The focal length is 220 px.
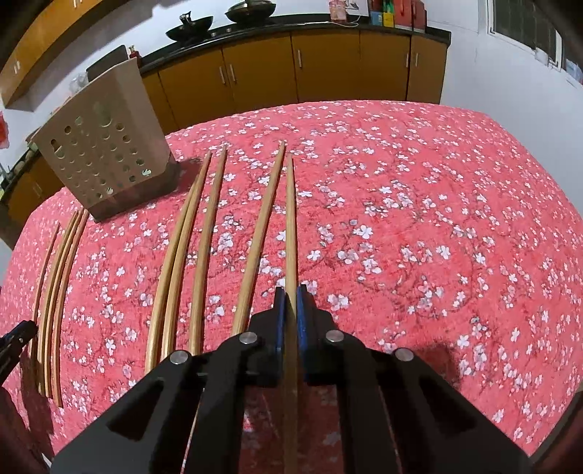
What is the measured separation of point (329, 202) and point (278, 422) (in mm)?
154

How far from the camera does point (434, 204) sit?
0.160 m

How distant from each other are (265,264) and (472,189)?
213 millimetres

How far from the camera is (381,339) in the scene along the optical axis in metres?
0.108

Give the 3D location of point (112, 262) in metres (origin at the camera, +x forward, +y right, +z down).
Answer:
(0.160, -0.166, 0.024)

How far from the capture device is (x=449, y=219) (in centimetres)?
15.0

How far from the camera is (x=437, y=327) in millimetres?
105

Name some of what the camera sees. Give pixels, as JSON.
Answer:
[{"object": "separate group", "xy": [58, 285]}]

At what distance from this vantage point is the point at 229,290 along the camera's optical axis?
137 millimetres

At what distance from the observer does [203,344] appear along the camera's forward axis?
0.382 ft

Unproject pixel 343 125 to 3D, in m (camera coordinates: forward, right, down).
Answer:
(0.252, 0.066, -0.138)

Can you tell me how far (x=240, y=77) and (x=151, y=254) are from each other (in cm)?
124.7

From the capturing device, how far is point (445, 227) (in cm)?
14.6

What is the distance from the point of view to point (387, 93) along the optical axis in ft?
3.963

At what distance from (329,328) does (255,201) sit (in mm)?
126

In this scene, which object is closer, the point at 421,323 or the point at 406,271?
the point at 421,323

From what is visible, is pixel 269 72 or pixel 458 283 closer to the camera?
pixel 458 283

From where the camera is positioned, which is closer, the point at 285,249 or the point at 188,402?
the point at 188,402
